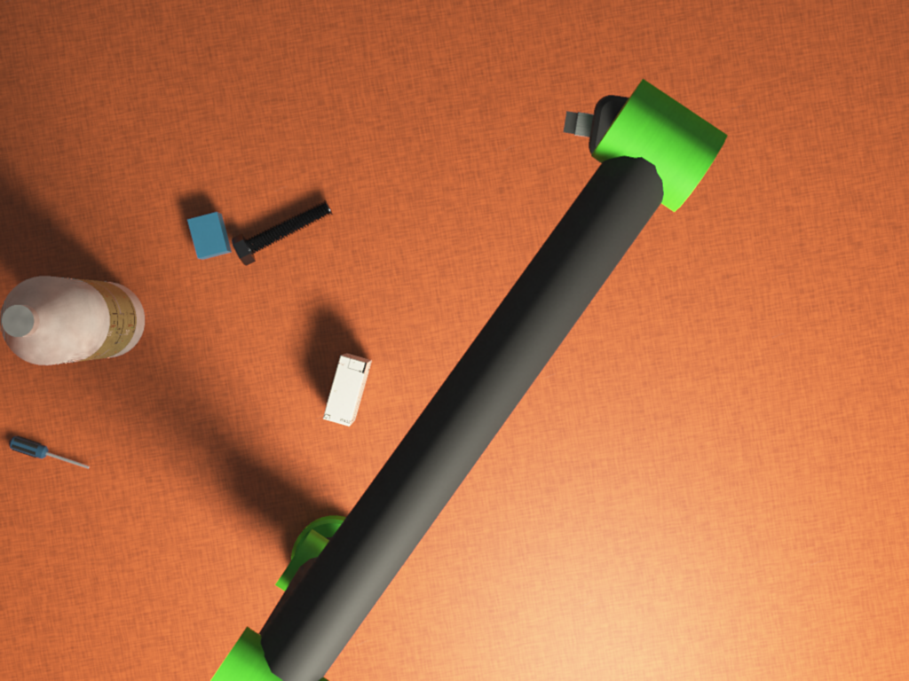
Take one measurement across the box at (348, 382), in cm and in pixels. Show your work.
Real size ≈ 7.5 cm
Endpoints: (337, 422), (356, 357)
Size in pixels = √((356 - 337)² + (422 - 357)²) = 68 px
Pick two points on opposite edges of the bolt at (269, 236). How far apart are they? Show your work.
Real size ≈ 11.7 cm
Endpoints: (236, 253), (328, 207)
Size in pixels = √((328 - 236)² + (253 - 207)²) = 103 px
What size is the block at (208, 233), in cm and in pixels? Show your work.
Real size ≈ 4.6 cm
Endpoints: (204, 216), (214, 255)
Size in pixels = √((214 - 204)² + (255 - 216)²) = 40 px
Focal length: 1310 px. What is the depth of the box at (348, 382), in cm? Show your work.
Depth = focal length · real size / size in pixels = 1310 · 7.5 / 68 = 144.5 cm
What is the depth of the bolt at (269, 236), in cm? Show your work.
Depth = focal length · real size / size in pixels = 1310 · 11.7 / 103 = 148.8 cm
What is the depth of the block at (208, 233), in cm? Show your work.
Depth = focal length · real size / size in pixels = 1310 · 4.6 / 40 = 150.6 cm
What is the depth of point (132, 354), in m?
1.528
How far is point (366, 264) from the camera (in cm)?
152.5
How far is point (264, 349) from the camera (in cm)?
152.7
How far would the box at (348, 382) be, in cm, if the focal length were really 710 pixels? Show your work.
Depth = focal length · real size / size in pixels = 710 · 7.5 / 68 = 78.3 cm
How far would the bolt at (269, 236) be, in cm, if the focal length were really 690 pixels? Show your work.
Depth = focal length · real size / size in pixels = 690 · 11.7 / 103 = 78.4 cm
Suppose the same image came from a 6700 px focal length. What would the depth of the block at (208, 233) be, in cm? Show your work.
Depth = focal length · real size / size in pixels = 6700 · 4.6 / 40 = 770.5 cm
